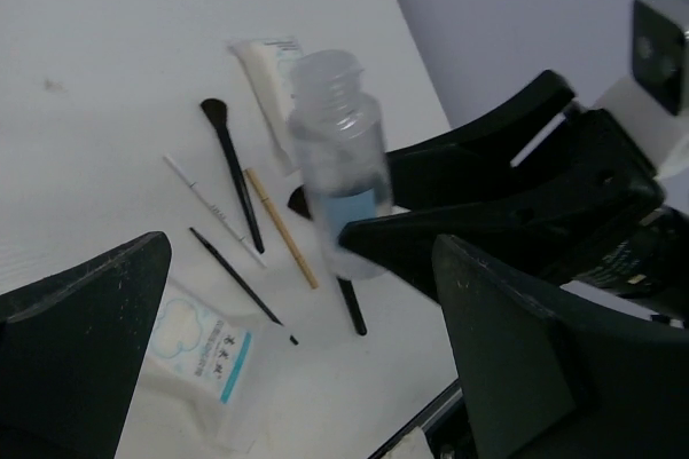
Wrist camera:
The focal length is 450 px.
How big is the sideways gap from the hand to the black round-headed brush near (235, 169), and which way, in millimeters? The off-center distance of the black round-headed brush near (235, 169) from the gripper centerline is 83 millimeters left.
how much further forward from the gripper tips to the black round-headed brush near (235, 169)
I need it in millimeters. Only counting the approach direction, the black round-headed brush near (235, 169) is forward of the fingertip plane by 238 millimeters.
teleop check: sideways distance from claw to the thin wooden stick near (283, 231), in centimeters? The horizontal offset in the image from the tool tip to the thin wooden stick near (283, 231) is 3.3 centimeters left.
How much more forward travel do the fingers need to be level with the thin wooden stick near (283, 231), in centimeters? For the fingertips to be even with the thin wooden stick near (283, 231), the arm must advance 19.7 centimeters.
